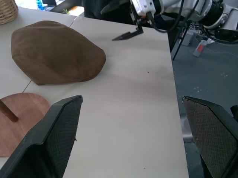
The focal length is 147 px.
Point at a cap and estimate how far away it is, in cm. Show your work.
Pixel: (55, 55)
Edges: (11, 54), (102, 49)
Size in pixels = √((102 - 11)² + (54 - 49)²) = 91 px
Actual size ≈ 22.2 cm
Depth = focal length · actual size / size in pixels = 147 · 22.2 / 91 = 35.9 cm
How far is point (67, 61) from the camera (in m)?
0.362
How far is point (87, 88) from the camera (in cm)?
36.7
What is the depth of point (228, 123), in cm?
6.5
